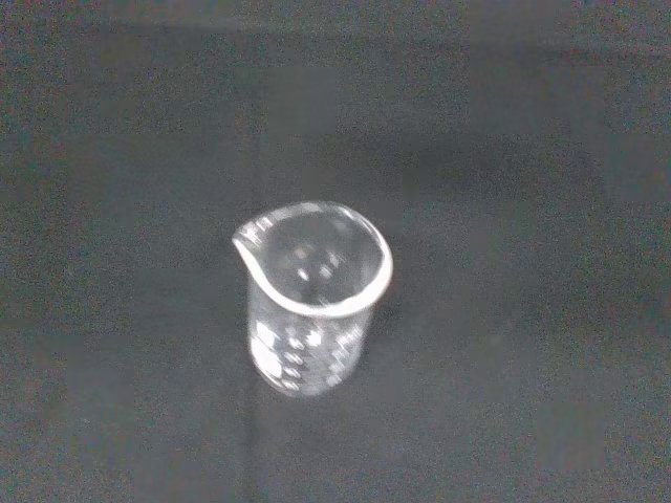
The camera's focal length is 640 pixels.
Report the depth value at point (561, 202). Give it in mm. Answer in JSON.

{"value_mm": 388}

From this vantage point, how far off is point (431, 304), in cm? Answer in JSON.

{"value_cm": 33.1}

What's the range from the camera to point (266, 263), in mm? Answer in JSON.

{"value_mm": 251}

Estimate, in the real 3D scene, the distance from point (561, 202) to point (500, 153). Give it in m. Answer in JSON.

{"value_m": 0.050}

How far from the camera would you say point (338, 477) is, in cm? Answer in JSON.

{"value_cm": 27.1}

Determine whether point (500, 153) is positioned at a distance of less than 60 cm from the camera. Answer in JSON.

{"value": true}

